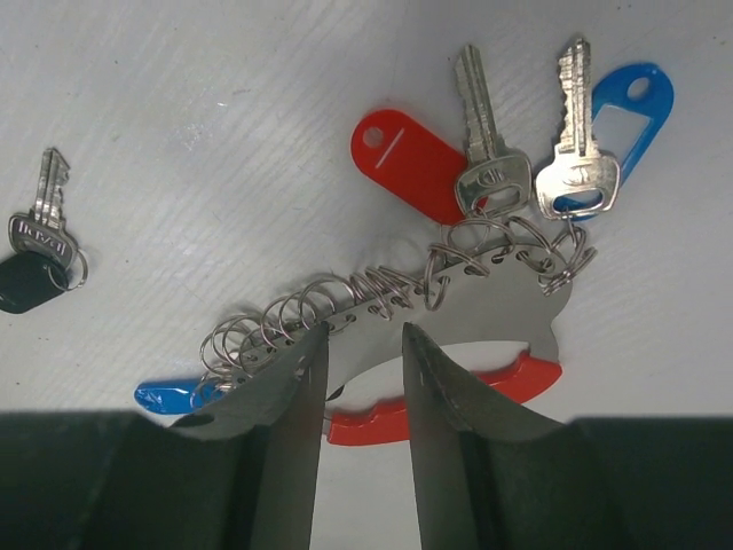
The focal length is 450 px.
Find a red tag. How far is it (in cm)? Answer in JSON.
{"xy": [401, 155], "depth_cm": 13.8}
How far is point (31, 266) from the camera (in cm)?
17.3
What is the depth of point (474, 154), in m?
0.137
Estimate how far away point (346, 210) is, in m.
0.154
